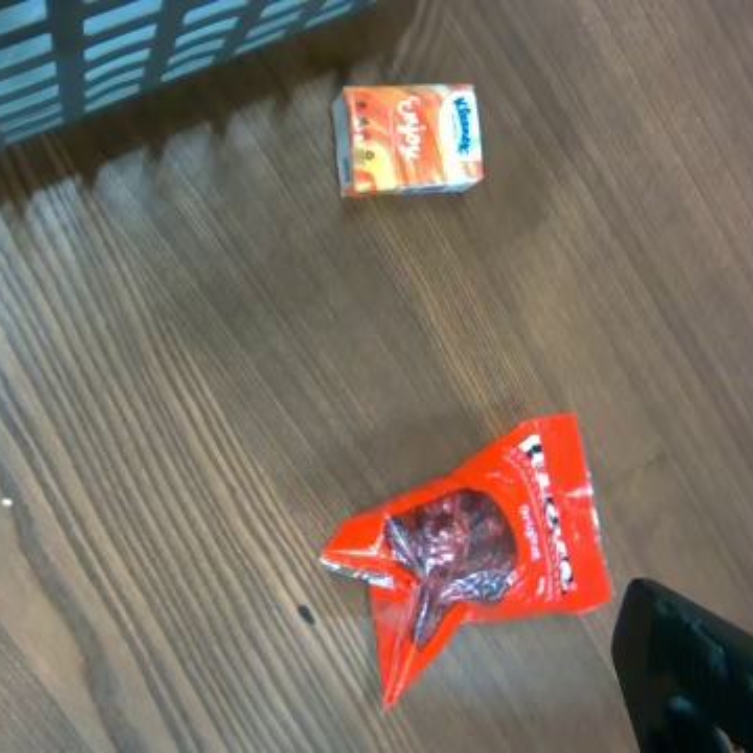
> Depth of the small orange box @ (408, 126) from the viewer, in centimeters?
I'd say 34.6 cm.
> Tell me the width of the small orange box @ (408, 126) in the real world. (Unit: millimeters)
Roughly 53 mm.
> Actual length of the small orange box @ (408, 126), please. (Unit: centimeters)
It measures roughly 7.7 cm.
